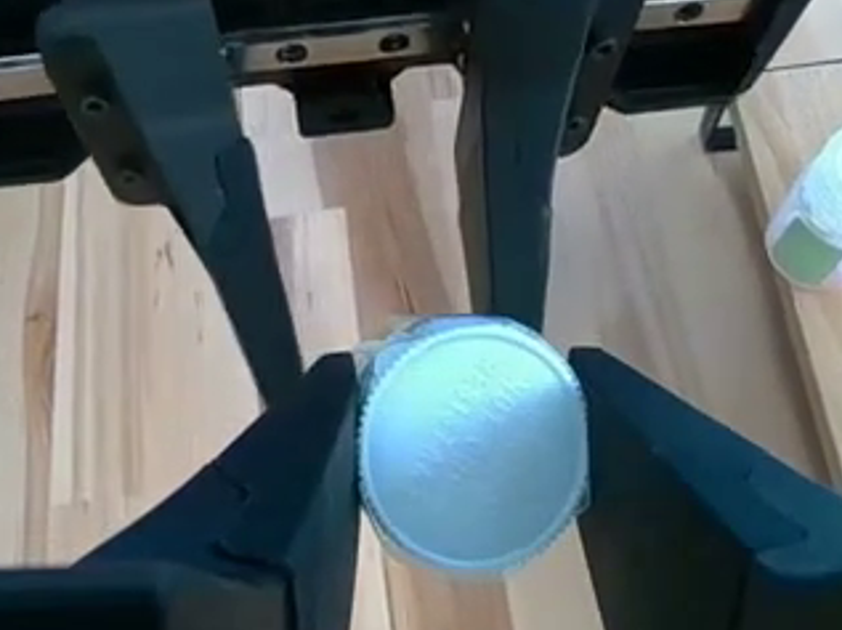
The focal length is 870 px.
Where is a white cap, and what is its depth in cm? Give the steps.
Pixel: (471, 429)
Edges: (472, 317), (472, 572)
Size in the image = 572 − 317 = 255 px
Real size ≈ 2.6 cm
Depth = focal length × real size ÷ size in the image = 870 × 2.6 ÷ 255 = 8.9 cm
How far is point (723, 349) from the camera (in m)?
0.342
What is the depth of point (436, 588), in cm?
31.7
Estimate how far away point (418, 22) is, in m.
0.161
